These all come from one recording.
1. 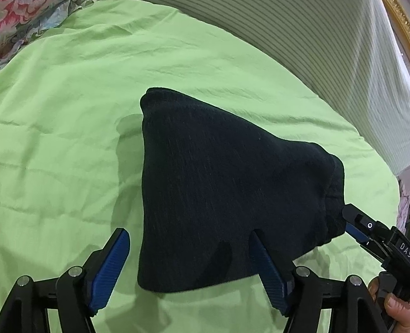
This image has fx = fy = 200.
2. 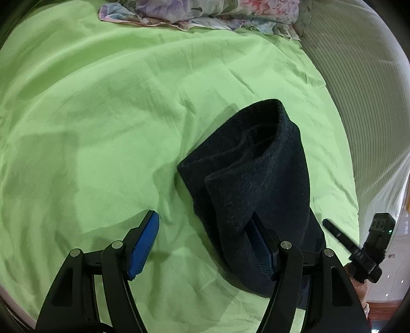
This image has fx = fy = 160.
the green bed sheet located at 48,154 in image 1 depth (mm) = 140
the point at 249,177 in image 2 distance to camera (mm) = 100
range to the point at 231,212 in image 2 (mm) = 100
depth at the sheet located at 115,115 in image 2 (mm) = 101
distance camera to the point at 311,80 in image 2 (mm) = 239
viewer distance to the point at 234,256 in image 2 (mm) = 113
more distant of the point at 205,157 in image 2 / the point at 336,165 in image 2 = point at 336,165 in image 2
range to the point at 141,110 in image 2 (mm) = 112
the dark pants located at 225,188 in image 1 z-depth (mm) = 143
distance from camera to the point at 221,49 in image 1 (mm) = 281
